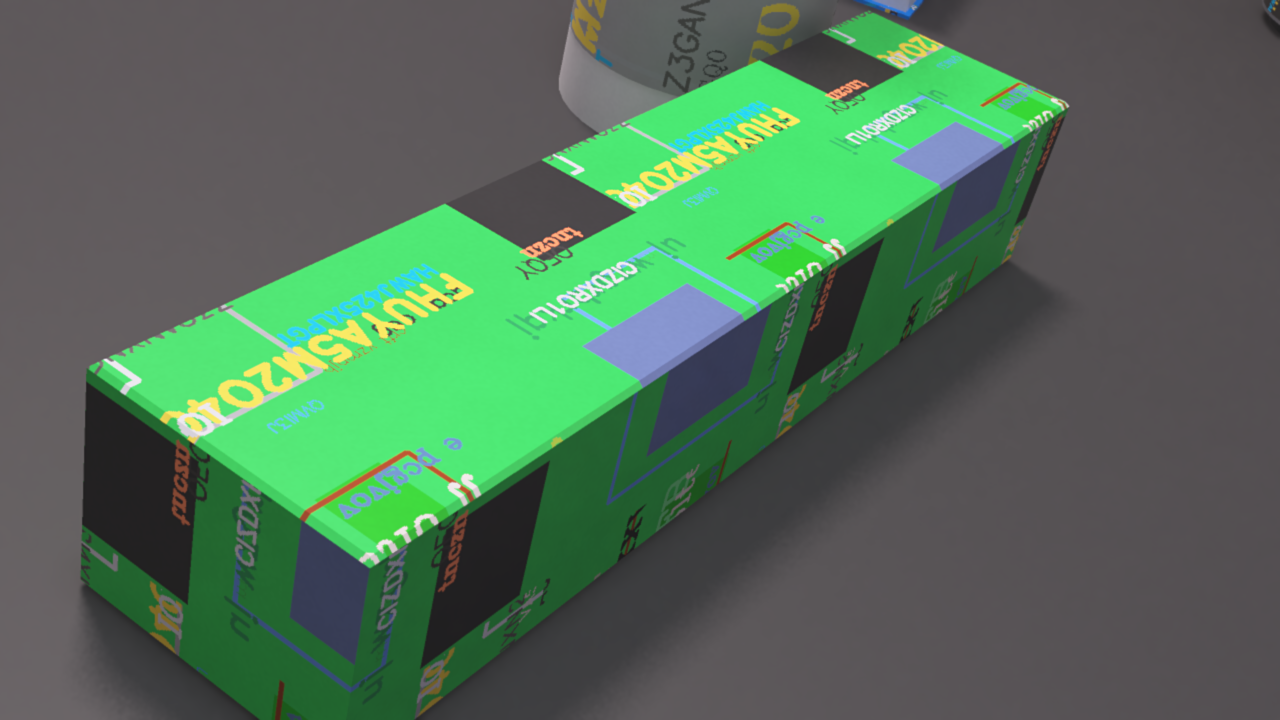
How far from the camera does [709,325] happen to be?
246 mm

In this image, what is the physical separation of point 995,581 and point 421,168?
0.464 ft

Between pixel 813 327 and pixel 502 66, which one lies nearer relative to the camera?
pixel 813 327

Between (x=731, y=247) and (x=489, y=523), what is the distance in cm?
7.3

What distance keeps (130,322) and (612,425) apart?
0.096 meters

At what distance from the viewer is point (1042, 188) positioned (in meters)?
0.391

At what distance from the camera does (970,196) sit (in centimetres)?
31.4

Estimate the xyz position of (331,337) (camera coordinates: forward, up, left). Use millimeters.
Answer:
(225, 3, 40)

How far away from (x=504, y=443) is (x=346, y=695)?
3.6 cm

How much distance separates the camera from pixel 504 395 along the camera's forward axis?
223mm

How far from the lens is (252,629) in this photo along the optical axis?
211 millimetres

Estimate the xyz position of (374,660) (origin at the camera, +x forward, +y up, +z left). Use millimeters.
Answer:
(205, -36, 32)

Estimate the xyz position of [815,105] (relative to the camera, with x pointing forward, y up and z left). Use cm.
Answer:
(31.4, 4.7, -3.2)

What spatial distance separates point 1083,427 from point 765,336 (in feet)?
0.272

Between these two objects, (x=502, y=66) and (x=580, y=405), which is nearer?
(x=580, y=405)

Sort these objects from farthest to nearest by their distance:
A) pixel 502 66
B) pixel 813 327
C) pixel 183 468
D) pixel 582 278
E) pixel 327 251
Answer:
1. pixel 502 66
2. pixel 327 251
3. pixel 813 327
4. pixel 582 278
5. pixel 183 468

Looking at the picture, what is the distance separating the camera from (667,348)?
23.9 centimetres

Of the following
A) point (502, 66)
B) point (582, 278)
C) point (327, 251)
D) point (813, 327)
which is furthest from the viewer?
point (502, 66)

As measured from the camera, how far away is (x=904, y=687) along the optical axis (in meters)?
0.248

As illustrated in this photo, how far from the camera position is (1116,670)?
0.261 metres

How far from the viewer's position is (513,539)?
0.726 feet

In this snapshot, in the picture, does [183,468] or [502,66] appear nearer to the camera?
[183,468]

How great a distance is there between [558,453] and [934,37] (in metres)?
0.266
